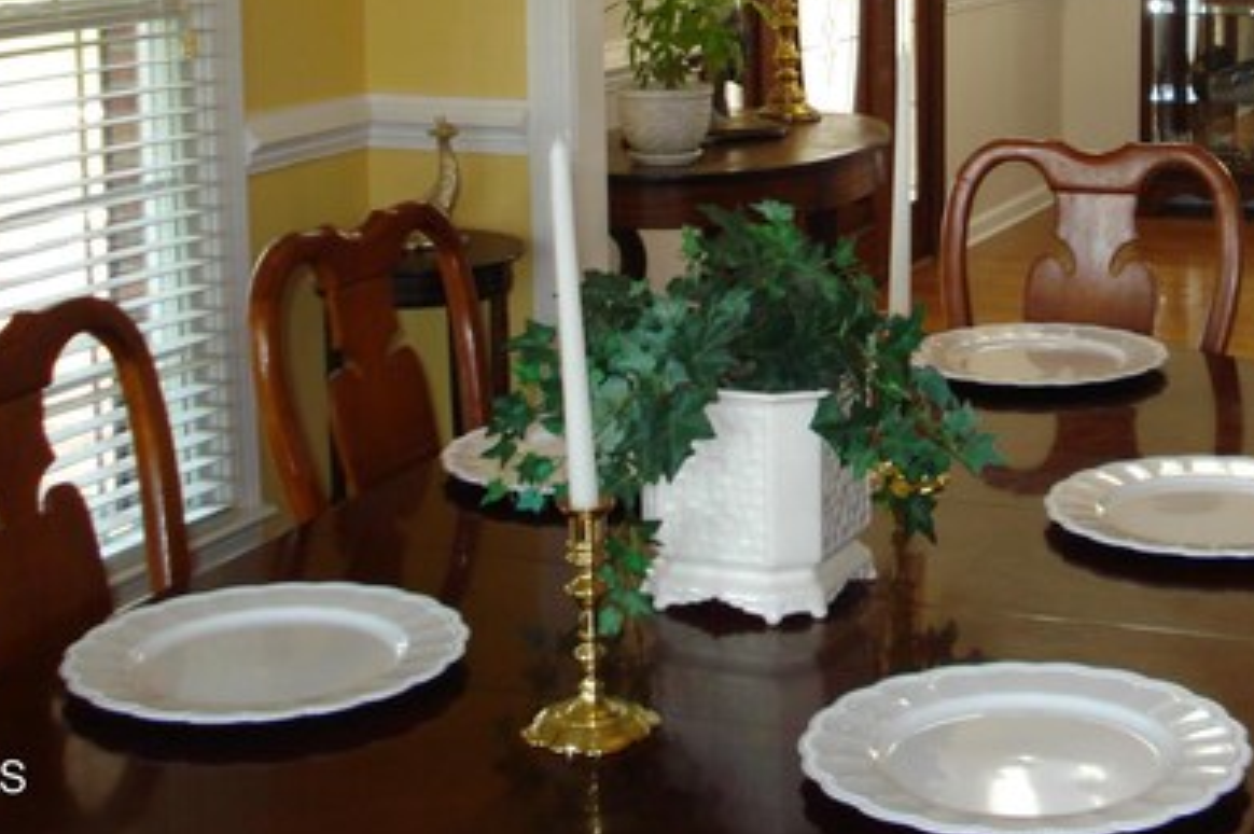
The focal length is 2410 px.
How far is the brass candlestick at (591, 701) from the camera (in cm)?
190.0
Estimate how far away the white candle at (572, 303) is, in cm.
179.2
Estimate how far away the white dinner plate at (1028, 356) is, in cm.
322.5
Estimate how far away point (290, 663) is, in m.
2.086
